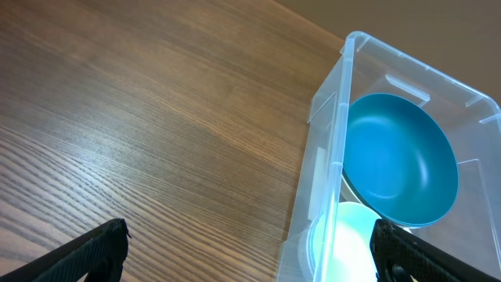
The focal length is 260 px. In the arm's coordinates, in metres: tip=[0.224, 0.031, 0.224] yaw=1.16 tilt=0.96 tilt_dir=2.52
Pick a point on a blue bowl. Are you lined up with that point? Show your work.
Blue bowl: at (401, 167)
Where the gripper would land if lowered vertically: (191, 258)
Error right in the image ~ 0.324 m
Error up in the image ~ 0.145 m
Image right, in the arm's axes = (cos(yaw), sin(yaw)) = (cos(1.16), sin(1.16)) = (0.399, 0.917)
Image up, in the arm's axes = (-sin(yaw), cos(yaw)) = (-0.917, 0.399)
Move = error right * image right + error up * image up = 0.324 * (0.399, 0.917) + 0.145 * (-0.917, 0.399) = (-0.004, 0.355) m
New position = tip + move = (0.224, 0.031) + (-0.004, 0.355) = (0.220, 0.386) m
Distance to move = sqrt((-0.004)**2 + 0.355**2) = 0.355 m
Lined up (within 0.02 m)? 0.355 >= 0.02, so no
